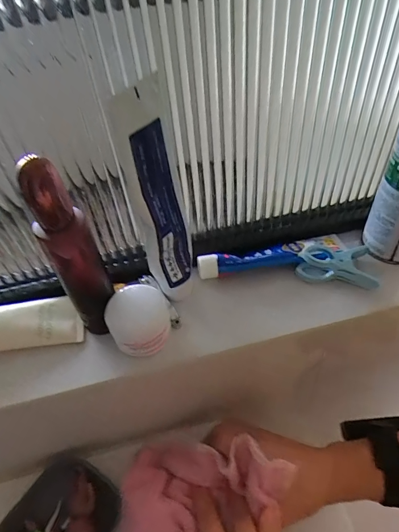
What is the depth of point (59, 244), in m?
0.295
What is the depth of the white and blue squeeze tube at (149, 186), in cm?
31.8
